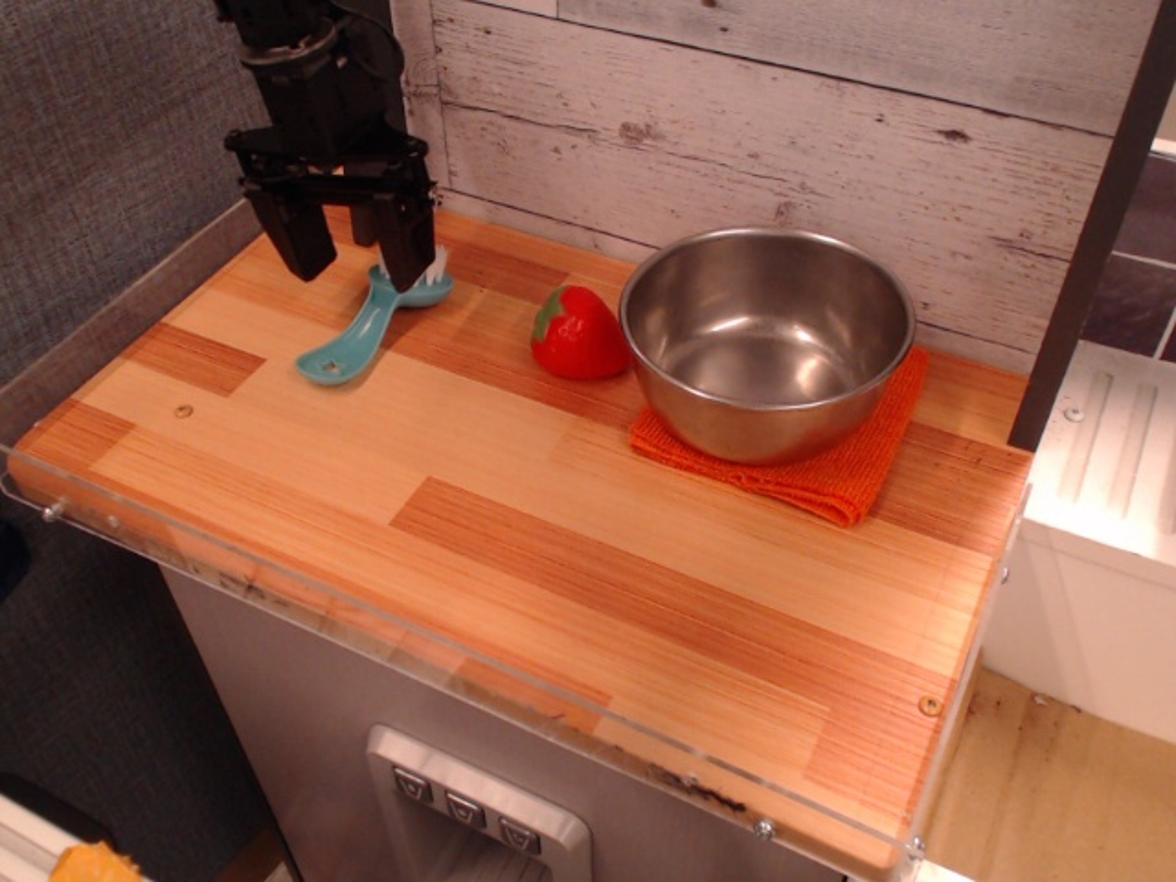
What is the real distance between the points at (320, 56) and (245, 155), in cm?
8.0
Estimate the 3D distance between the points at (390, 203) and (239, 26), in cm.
8.7
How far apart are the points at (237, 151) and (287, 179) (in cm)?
2.5
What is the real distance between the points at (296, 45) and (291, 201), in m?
0.082
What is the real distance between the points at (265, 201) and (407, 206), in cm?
6.9
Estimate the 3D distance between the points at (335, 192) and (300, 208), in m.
0.038
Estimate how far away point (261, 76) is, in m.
0.447
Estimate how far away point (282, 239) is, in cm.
50.5
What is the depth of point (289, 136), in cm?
46.4
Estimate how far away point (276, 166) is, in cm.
49.5
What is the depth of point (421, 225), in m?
0.498
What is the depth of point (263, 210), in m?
0.496
